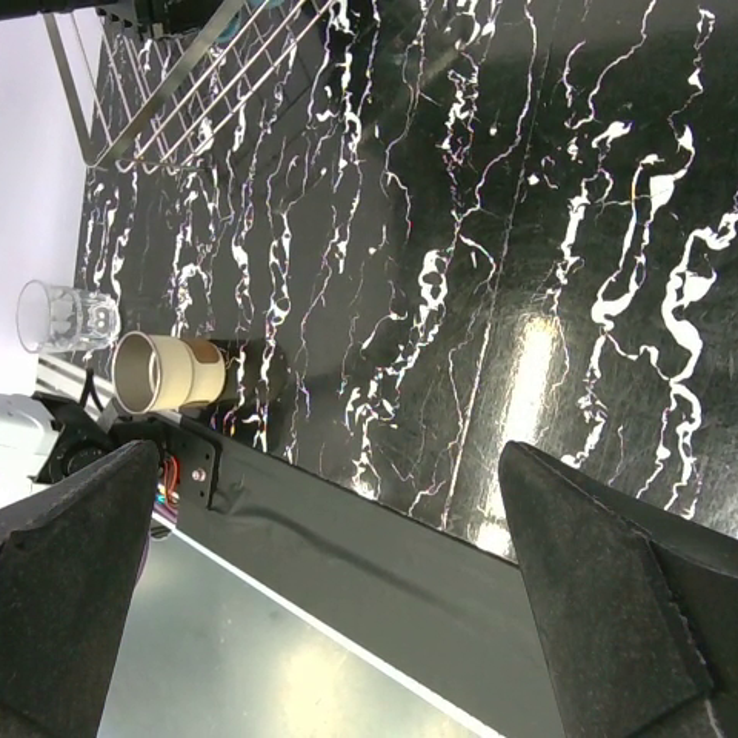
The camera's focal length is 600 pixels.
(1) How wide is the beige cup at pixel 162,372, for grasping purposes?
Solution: 6.7 cm
